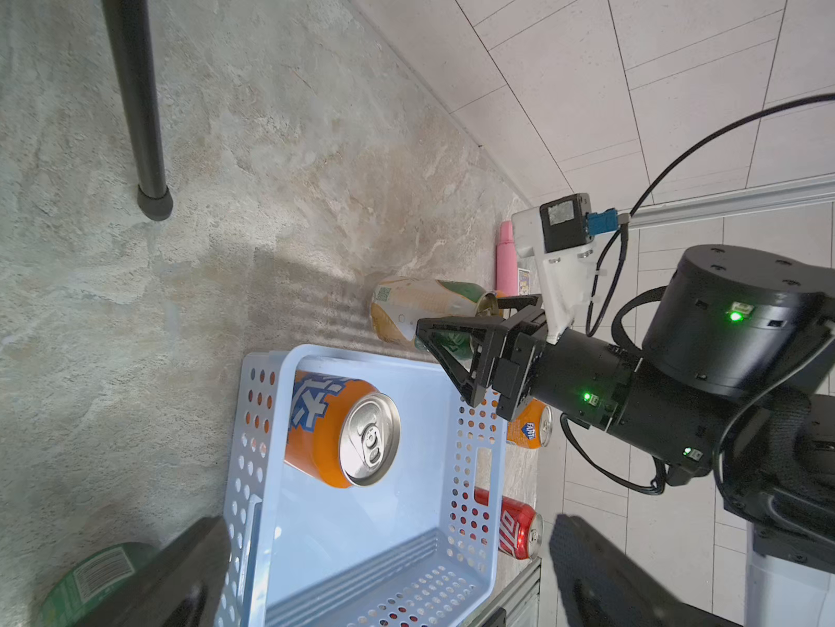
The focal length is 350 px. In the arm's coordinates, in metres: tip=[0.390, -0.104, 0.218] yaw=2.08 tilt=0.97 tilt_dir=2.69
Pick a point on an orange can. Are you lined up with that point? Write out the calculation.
Orange can: pixel (342, 447)
Where the gripper would land if lowered straight down: (151, 418)
Offset right in the image ≈ 0.063 m
Offset up in the image ≈ -0.011 m
Image right, in the arm's axes = (cos(yaw), sin(yaw)) = (cos(2.08), sin(2.08)) = (-0.487, 0.873)
Image up, in the arm's axes = (-sin(yaw), cos(yaw)) = (-0.873, -0.487)
Move = offset right · image right + offset up · image up = 0.063 · (-0.487, 0.873) + (-0.011) · (-0.873, -0.487) = (-0.021, 0.060) m
Goal = tip + move = (0.390, -0.104) + (-0.021, 0.060) = (0.369, -0.044) m
Length of the move = √((-0.021)² + 0.060²) = 0.064 m
Lined up (within 0.02 m)? 0.064 ≥ 0.02, so no
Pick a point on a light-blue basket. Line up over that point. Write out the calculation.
Light-blue basket: pixel (383, 554)
Where the gripper would land if lowered straight down: (151, 418)
Offset right in the image ≈ 0.228 m
Offset up in the image ≈ -0.181 m
Image right, in the arm's axes = (cos(yaw), sin(yaw)) = (cos(2.08), sin(2.08)) = (-0.487, 0.873)
Image up, in the arm's axes = (-sin(yaw), cos(yaw)) = (-0.873, -0.487)
Move = offset right · image right + offset up · image up = 0.228 · (-0.487, 0.873) + (-0.181) · (-0.873, -0.487) = (0.047, 0.287) m
Goal = tip + move = (0.390, -0.104) + (0.047, 0.287) = (0.437, 0.183) m
Length of the move = √(0.047² + 0.287²) = 0.291 m
Lined up before the move (within 0.02 m)? 0.291 ≥ 0.02, so no
